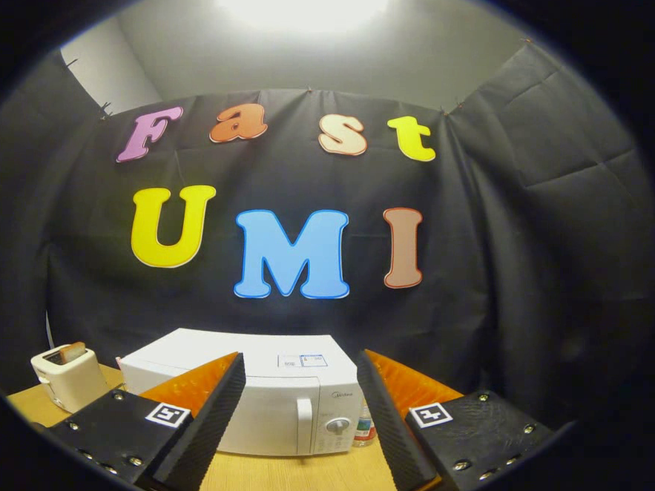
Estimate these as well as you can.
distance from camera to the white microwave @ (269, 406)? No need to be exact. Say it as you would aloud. Eleven inches.
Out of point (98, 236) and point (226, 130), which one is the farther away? Point (226, 130).
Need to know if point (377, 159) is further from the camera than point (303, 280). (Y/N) Y.
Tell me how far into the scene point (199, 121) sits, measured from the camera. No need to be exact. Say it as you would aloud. Twenty-nine inches.
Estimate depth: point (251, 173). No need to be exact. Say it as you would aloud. Twenty-eight inches.
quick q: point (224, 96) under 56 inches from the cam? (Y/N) Y.
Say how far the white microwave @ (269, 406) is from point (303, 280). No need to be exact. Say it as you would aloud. Seventeen inches.
